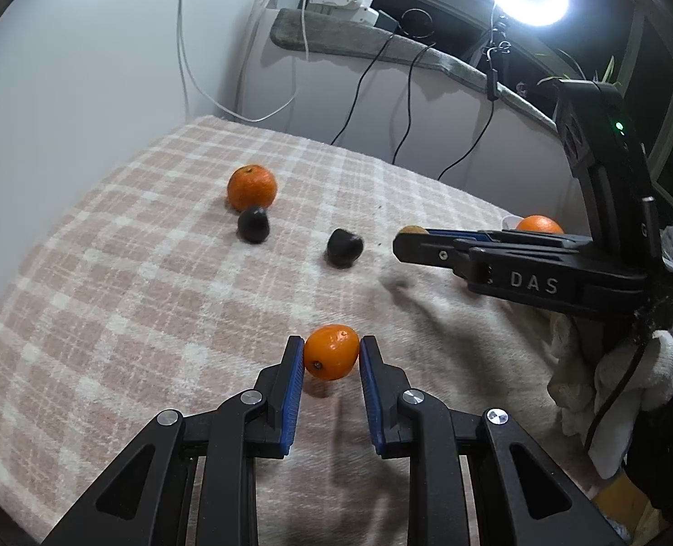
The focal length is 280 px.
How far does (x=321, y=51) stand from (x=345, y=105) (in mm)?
116

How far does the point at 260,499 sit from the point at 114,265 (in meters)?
0.154

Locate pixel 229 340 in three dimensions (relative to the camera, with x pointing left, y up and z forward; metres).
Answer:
(0.054, -0.034, 0.130)

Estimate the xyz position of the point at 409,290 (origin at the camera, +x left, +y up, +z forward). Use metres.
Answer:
(-0.052, -0.012, 0.194)

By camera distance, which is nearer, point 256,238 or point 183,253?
point 183,253

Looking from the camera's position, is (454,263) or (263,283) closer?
(454,263)

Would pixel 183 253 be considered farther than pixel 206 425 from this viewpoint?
Yes

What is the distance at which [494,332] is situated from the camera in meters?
0.186

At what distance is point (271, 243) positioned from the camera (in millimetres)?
188

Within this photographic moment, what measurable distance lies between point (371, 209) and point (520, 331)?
175 mm

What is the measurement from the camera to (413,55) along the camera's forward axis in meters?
0.367

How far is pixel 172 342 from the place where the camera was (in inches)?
4.67

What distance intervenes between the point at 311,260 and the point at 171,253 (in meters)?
0.094

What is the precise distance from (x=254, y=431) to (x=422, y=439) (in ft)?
0.151

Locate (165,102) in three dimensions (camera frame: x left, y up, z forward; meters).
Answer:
(0.205, 0.206, 0.243)

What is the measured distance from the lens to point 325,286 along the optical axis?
0.175 metres

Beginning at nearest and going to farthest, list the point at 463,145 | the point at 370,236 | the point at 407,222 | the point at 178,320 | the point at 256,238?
the point at 178,320
the point at 256,238
the point at 370,236
the point at 407,222
the point at 463,145

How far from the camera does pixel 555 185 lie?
1.653 feet

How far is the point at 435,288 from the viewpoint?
20.4 centimetres

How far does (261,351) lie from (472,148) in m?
0.562

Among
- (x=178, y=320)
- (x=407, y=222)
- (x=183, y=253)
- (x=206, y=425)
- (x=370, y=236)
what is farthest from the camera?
(x=407, y=222)

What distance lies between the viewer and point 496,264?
3.95 inches

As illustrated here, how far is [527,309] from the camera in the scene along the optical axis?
0.732ft
